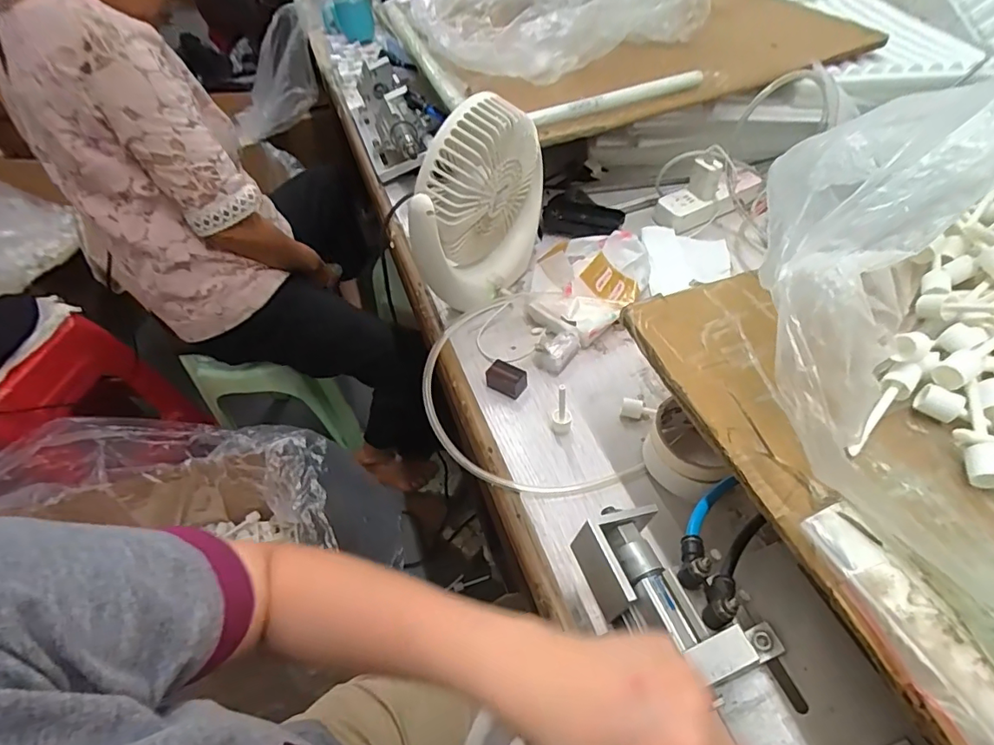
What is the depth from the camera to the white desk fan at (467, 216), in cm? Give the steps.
Opposite edges: (504, 99), (448, 306)
Real size parallel to the image plane ~ 23.7 cm
Size in the image = sqrt((504 - 448)**2 + (306 - 99)**2) = 214 px
Focal length ~ 510 px
Distance from the camera = focal length * real size / size in the image = 510 * 23.7 / 214 = 56.5 cm
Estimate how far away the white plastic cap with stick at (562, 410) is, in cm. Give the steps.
Opposite edges: (561, 384), (561, 435)
Real size parallel to the image plane ~ 4.8 cm
Size in the image = 435 - 384 = 51 px
Distance from the camera = focal length * real size / size in the image = 510 * 4.8 / 51 = 48.0 cm
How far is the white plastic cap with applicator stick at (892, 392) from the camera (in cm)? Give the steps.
Opposite edges: (921, 366), (847, 449)
Real size parallel to the image plane ~ 7.0 cm
Size in the image = sqrt((921 - 847)**2 + (449 - 366)**2) = 111 px
Distance from the camera = focal length * real size / size in the image = 510 * 7.0 / 111 = 32.2 cm
